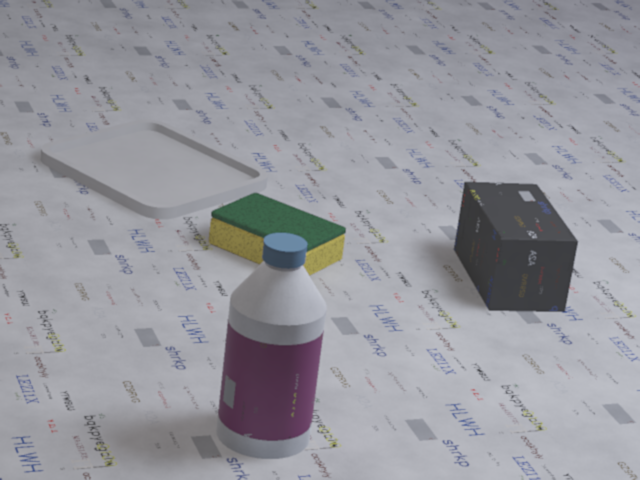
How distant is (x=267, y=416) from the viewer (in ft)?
4.233

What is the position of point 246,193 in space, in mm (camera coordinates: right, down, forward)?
(-68, -43, 1724)

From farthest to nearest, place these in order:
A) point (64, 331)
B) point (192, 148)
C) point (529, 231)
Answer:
1. point (192, 148)
2. point (529, 231)
3. point (64, 331)

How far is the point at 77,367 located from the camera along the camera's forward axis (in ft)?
4.571

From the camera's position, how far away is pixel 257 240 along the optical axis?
62.40 inches

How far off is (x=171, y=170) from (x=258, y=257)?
7.98 inches

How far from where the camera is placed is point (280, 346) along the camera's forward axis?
1.268 m

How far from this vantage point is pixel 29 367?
138.5cm

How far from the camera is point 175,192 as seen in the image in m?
1.707

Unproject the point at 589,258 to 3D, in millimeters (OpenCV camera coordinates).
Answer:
(245, 17, 1686)

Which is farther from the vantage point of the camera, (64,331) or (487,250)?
(487,250)

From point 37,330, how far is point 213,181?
1.140 feet

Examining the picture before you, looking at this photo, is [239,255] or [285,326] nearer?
[285,326]

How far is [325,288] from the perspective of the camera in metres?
1.566

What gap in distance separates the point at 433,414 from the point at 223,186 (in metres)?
0.425

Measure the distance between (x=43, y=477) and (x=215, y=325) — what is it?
26.9 cm

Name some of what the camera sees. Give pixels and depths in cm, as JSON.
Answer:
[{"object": "box", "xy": [515, 247], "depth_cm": 154.1}, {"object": "sponge", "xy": [271, 216], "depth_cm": 161.1}]

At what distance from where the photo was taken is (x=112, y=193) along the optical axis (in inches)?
66.13
